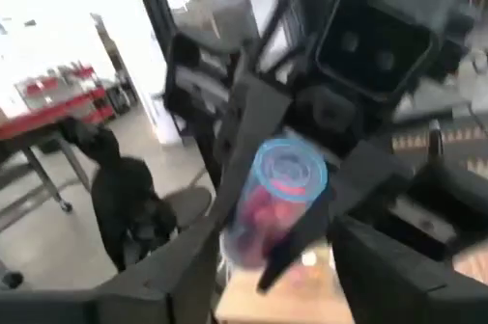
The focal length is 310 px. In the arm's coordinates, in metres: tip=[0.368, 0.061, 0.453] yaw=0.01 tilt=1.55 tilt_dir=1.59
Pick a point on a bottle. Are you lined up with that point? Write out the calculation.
Bottle: pixel (272, 197)
Going straight down, the gripper lands at: (282, 241)
Offset right in the image ≈ 0.001 m
Offset up in the image ≈ -0.016 m, after correcting for the viewing angle (in raw pixels, the point is above the landing spot)
Image right, in the arm's axes = (cos(yaw), sin(yaw)) = (cos(0.01), sin(0.01)) = (1.000, 0.010)
Image up, in the arm's axes = (-sin(yaw), cos(yaw)) = (-0.010, 1.000)
Move = offset right × image right + offset up × image up = 0.001 × (1.000, 0.010) + (-0.016) × (-0.010, 1.000) = (0.001, -0.016) m
Target = tip + move = (0.368, 0.061) + (0.001, -0.016) = (0.369, 0.045) m
Length of the move = √(0.001² + (-0.016)²) = 0.016 m
Lined up (within 0.02 m)? 0.016 < 0.02, so yes
